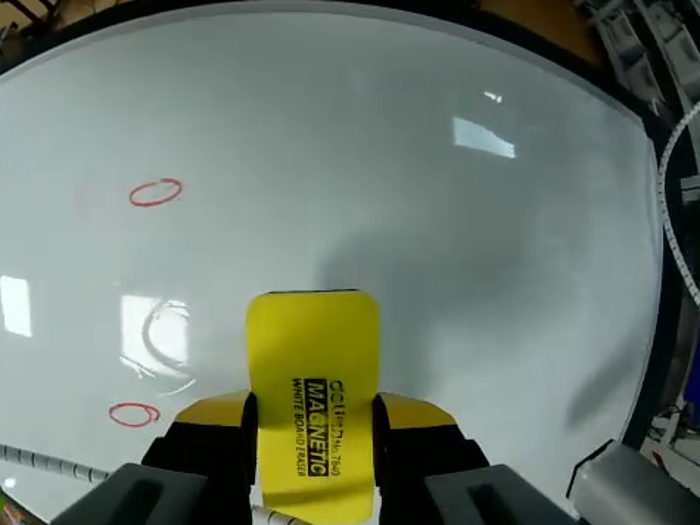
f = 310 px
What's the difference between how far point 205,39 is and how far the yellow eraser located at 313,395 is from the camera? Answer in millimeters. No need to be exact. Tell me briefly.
It's 58 mm farther away.

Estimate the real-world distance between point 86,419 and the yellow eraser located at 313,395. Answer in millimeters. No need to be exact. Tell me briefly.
Approximately 218 mm.

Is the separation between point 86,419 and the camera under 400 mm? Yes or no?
yes

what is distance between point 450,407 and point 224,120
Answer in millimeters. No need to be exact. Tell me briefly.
Estimated: 243 mm.

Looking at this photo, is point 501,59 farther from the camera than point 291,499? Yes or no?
yes

